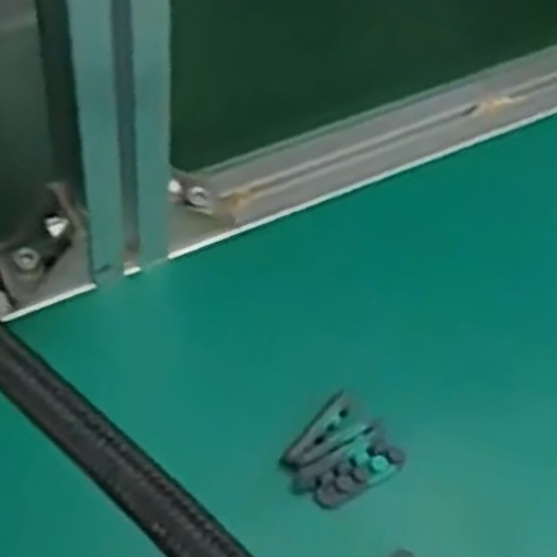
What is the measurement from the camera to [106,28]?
0.36m

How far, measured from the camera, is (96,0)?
0.35 m

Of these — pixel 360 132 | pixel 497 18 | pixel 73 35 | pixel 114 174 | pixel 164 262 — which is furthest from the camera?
pixel 497 18

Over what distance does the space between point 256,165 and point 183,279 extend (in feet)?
0.25

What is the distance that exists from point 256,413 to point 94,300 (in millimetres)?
113

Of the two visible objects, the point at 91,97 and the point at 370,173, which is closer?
the point at 91,97

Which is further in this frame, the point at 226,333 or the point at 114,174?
the point at 226,333

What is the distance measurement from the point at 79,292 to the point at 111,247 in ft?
0.09

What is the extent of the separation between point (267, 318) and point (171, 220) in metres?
0.07

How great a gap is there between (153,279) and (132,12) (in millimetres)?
162

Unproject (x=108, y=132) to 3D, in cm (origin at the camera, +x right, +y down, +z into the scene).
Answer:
(-6.9, -5.9, 40.6)

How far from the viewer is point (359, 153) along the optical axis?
1.788 feet

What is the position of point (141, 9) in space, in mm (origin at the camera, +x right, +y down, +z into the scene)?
(-50, -98, 363)

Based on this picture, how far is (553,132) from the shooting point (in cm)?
56.9

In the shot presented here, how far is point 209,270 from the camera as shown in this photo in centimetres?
50.4

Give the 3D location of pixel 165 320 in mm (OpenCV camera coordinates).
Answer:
(-57, 21, 504)

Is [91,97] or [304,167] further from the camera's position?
[304,167]

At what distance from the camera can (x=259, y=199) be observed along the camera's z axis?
1.698 ft

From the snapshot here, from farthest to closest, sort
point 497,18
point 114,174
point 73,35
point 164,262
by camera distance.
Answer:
1. point 497,18
2. point 164,262
3. point 114,174
4. point 73,35

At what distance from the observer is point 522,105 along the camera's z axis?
579 millimetres

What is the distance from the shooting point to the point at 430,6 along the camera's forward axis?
2.176ft

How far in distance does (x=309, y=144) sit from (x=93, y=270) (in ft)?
0.48

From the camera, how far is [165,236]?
483 mm
